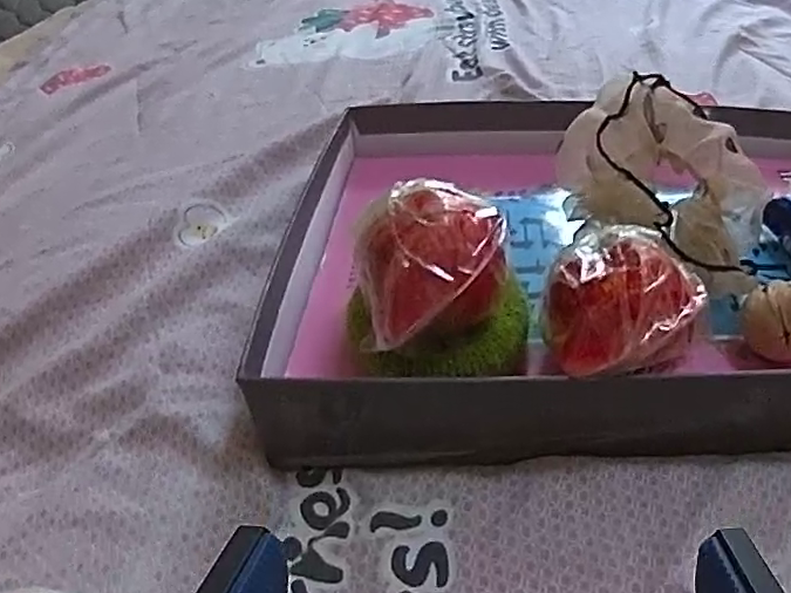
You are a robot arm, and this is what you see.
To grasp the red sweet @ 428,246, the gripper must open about 47 mm.
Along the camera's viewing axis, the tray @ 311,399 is 210 mm out.
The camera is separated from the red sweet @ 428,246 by 216 mm.
